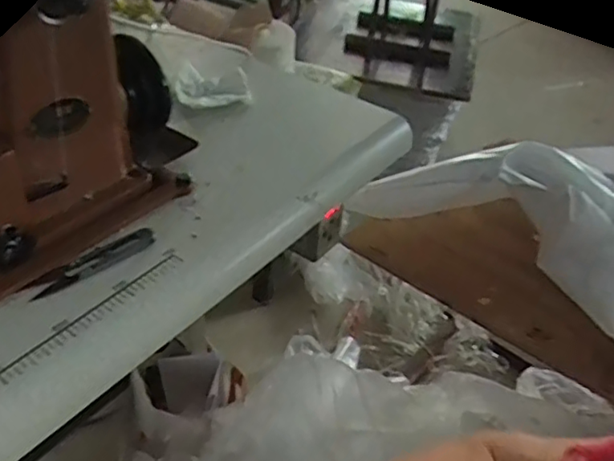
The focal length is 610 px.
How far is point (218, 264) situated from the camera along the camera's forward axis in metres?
0.501

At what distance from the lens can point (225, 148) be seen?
0.621 meters

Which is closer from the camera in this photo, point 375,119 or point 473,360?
point 375,119

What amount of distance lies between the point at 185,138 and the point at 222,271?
18.6cm

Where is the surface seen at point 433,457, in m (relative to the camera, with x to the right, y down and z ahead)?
(0.062, 0.111, 0.297)

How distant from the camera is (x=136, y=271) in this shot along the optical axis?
0.469m

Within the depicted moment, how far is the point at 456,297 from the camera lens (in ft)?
2.508

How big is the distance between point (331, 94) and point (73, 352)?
468mm

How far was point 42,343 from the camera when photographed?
0.409m

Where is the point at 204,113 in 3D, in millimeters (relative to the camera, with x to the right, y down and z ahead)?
(-114, -129, 670)

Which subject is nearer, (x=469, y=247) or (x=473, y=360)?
(x=469, y=247)

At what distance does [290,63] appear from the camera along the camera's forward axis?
4.460 feet

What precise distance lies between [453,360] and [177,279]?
3.018ft

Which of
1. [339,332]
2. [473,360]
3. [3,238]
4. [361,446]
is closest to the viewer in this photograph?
[3,238]

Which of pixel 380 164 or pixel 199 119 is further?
pixel 380 164

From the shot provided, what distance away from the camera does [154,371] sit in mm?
1013

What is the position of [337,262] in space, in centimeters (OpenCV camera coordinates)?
(7.4, 7.7, 146.1)

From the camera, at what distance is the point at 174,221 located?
1.714 ft

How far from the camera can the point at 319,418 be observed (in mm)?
820

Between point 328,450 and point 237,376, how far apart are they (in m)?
0.247

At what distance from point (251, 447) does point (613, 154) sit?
0.703 m

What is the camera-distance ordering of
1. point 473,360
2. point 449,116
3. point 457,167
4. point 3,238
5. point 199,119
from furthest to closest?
point 449,116 > point 473,360 > point 457,167 > point 199,119 > point 3,238

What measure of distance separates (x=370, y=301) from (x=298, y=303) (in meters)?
0.178
